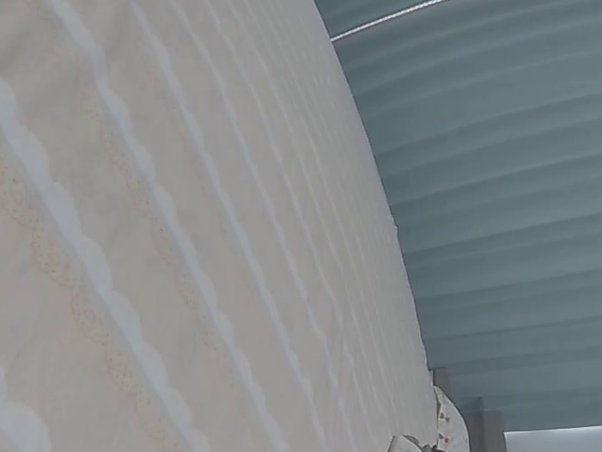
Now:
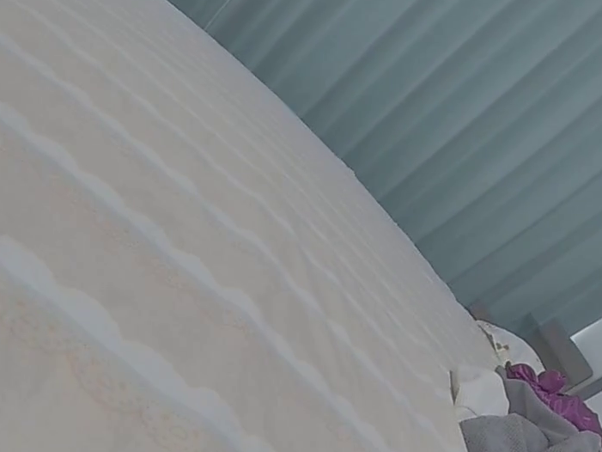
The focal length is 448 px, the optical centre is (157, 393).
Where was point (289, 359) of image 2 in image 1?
[315, 425]
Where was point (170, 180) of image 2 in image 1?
[297, 291]
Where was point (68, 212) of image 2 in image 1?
[260, 329]
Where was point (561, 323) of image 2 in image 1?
[502, 417]
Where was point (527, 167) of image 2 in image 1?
[539, 286]
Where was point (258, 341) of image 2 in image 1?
[307, 413]
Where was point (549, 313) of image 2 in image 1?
[496, 404]
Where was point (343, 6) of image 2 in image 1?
[462, 82]
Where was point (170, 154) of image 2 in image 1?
[301, 263]
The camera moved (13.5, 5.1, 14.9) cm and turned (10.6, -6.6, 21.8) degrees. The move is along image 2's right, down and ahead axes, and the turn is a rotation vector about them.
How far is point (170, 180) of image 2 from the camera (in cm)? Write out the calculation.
In image 1: (297, 291)
Lens distortion: too large to triangulate
Estimated depth ≈ 24.2 cm
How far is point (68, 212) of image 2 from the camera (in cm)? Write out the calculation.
In image 1: (260, 329)
Lens distortion: too large to triangulate
Estimated depth ≈ 16.7 cm
